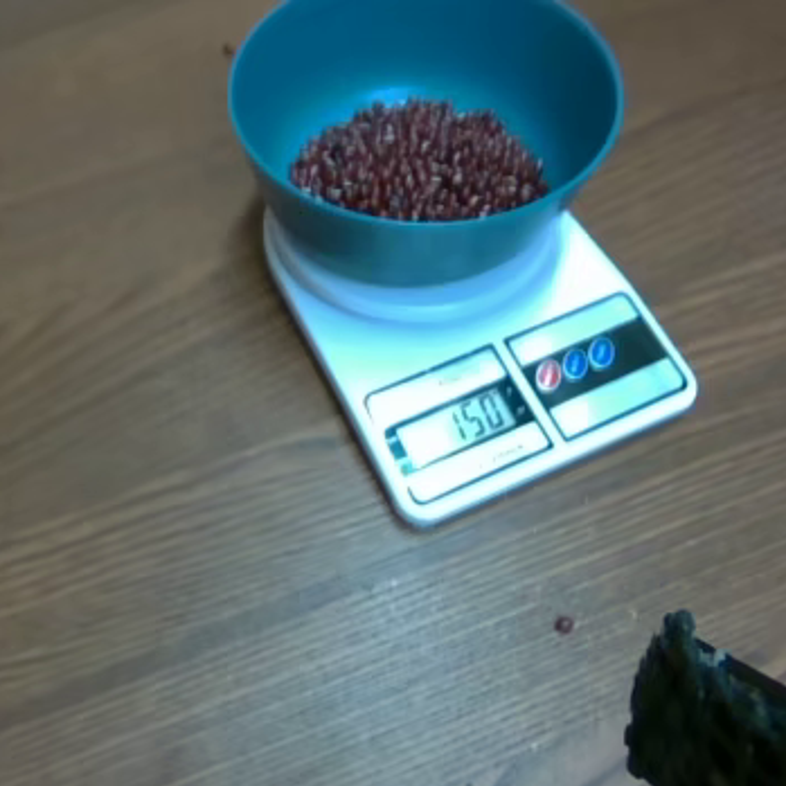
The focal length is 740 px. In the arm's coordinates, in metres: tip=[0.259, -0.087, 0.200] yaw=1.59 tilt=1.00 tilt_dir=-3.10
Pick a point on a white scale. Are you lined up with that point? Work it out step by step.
White scale: pixel (503, 370)
Where the gripper would land if lowered vertically: (317, 783)
Offset right in the picture ≈ 0.086 m
Offset up in the picture ≈ 0.167 m
Picture right, in the arm's axes = (cos(yaw), sin(yaw)) = (cos(1.59), sin(1.59)) = (-0.019, 1.000)
Picture up, in the arm's axes = (-sin(yaw), cos(yaw)) = (-1.000, -0.019)
Move = offset right * picture right + offset up * picture up = 0.086 * (-0.019, 1.000) + 0.167 * (-1.000, -0.019) = (-0.169, 0.083) m
New position = tip + move = (0.259, -0.087) + (-0.169, 0.083) = (0.090, -0.004) m
Distance to move = sqrt((-0.169)^2 + 0.083^2) = 0.188 m
Lined up (within 0.02 m)? 0.188 >= 0.02, so no
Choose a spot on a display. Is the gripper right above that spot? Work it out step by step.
Display: pixel (476, 417)
Where the gripper would land if lowered vertically: (317, 783)
Offset right in the picture ≈ 0.072 m
Offset up in the picture ≈ 0.146 m
Picture right, in the arm's axes = (cos(yaw), sin(yaw)) = (cos(1.59), sin(1.59)) = (-0.019, 1.000)
Picture up, in the arm's axes = (-sin(yaw), cos(yaw)) = (-1.000, -0.019)
Move = offset right * picture right + offset up * picture up = 0.072 * (-0.019, 1.000) + 0.146 * (-1.000, -0.019) = (-0.147, 0.069) m
New position = tip + move = (0.259, -0.087) + (-0.147, 0.069) = (0.112, -0.018) m
Distance to move = sqrt((-0.147)^2 + 0.069^2) = 0.162 m
Lined up (within 0.02 m)? 0.162 >= 0.02, so no
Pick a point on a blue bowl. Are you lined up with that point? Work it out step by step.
Blue bowl: pixel (512, 57)
Where the gripper would land if lowered vertically: (317, 783)
Offset right in the picture ≈ 0.100 m
Offset up in the picture ≈ 0.315 m
Picture right, in the arm's axes = (cos(yaw), sin(yaw)) = (cos(1.59), sin(1.59)) = (-0.019, 1.000)
Picture up, in the arm's axes = (-sin(yaw), cos(yaw)) = (-1.000, -0.019)
Move = offset right * picture right + offset up * picture up = 0.100 * (-0.019, 1.000) + 0.315 * (-1.000, -0.019) = (-0.317, 0.094) m
New position = tip + move = (0.259, -0.087) + (-0.317, 0.094) = (-0.058, 0.007) m
Distance to move = sqrt((-0.317)^2 + 0.094^2) = 0.331 m
Lined up (within 0.02 m)? 0.331 >= 0.02, so no
